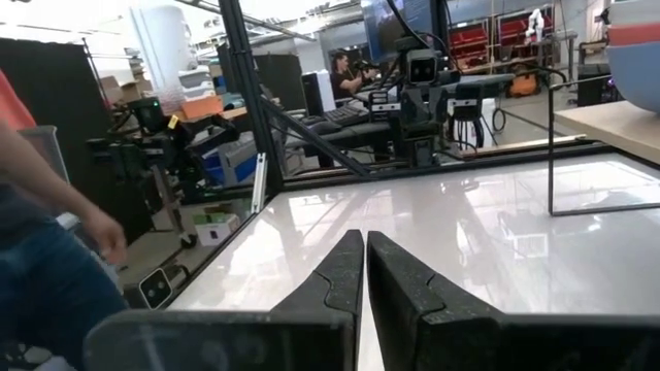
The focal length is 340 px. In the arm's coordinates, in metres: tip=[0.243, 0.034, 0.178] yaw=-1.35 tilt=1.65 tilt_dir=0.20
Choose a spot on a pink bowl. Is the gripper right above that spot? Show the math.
Pink bowl: at (633, 34)
Spot straight below the gripper: below the picture
Offset right in the picture ≈ 0.264 m
Offset up in the picture ≈ 0.218 m
Picture right, in the arm's axes = (cos(yaw), sin(yaw)) = (cos(-1.35), sin(-1.35)) = (0.219, -0.976)
Picture up, in the arm's axes = (-sin(yaw), cos(yaw)) = (0.976, 0.219)
Move = offset right × picture right + offset up × picture up = 0.264 × (0.219, -0.976) + 0.218 × (0.976, 0.219) = (0.271, -0.210) m
Goal = tip + move = (0.243, 0.034) + (0.271, -0.210) = (0.514, -0.176) m
Length of the move = √(0.271² + (-0.210)²) = 0.343 m
Lined up (within 0.02 m)? 0.343 ≥ 0.02, so no
